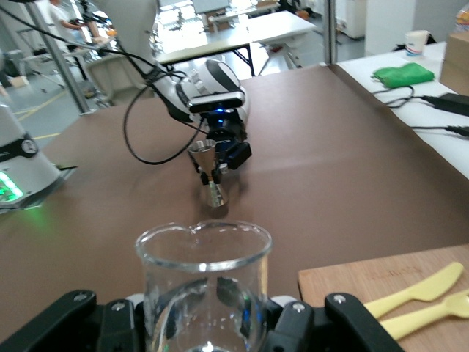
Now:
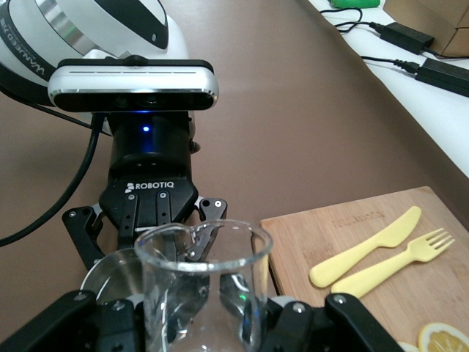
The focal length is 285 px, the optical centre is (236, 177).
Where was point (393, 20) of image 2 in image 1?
[449, 90]
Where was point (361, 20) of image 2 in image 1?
[413, 95]
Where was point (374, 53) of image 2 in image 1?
[425, 123]
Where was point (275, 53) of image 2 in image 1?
[327, 133]
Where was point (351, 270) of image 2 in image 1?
[380, 319]
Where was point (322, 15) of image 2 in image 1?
[374, 95]
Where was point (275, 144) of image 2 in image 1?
[320, 208]
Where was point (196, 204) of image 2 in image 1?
hidden
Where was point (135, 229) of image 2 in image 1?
hidden
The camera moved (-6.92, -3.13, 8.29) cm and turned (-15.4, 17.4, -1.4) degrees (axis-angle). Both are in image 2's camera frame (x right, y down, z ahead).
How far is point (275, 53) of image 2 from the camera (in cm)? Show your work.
Match in image 1: (327, 133)
Lens distortion: small
Corrected for the turn = (327, 133) rotated by (15.4, -17.4, 1.4) degrees = (243, 54)
Disparity in x = 243 - 275 = -32 px
Pixels from centre = 243 - 236 = 7 px
Depth = (focal length * move right - pixels from centre * move ahead) / disparity = (285 * (-6.92) - 7 * 8.29) / (-32) = (-1972.2 - 58.03) / (-32) = -2030.23 / (-32) = 63.4 cm
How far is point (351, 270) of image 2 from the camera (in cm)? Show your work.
Match in image 1: (380, 319)
Lens distortion: small
Corrected for the turn = (380, 319) rotated by (15.4, -17.4, 1.4) degrees = (274, 226)
Disparity in x = 274 - 351 = -77 px
Pixels from centre = 274 - 236 = 38 px
Depth = (focal length * move right - pixels from centre * move ahead) / disparity = (285 * (-6.92) - 38 * 8.29) / (-77) = (-1972.2 - 315.02) / (-77) = -2287.22 / (-77) = 29.7 cm
